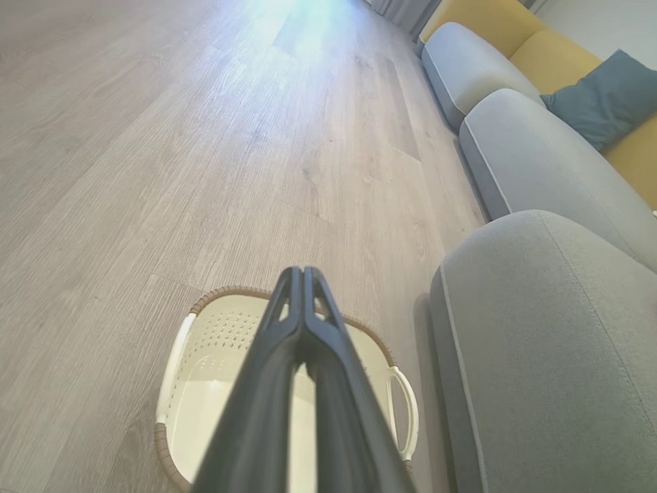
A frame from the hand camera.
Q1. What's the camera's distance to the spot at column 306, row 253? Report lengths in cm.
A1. 74.8

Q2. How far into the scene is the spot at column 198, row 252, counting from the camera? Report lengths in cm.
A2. 61.0

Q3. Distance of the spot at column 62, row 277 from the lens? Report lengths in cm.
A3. 47.0

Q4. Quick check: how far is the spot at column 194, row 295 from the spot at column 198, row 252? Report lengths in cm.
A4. 9.1

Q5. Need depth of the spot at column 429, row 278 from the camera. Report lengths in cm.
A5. 93.0

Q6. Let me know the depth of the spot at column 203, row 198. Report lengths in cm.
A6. 69.5

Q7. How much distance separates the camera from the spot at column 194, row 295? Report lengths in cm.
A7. 55.6

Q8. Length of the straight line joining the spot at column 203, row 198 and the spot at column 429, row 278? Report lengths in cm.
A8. 61.4

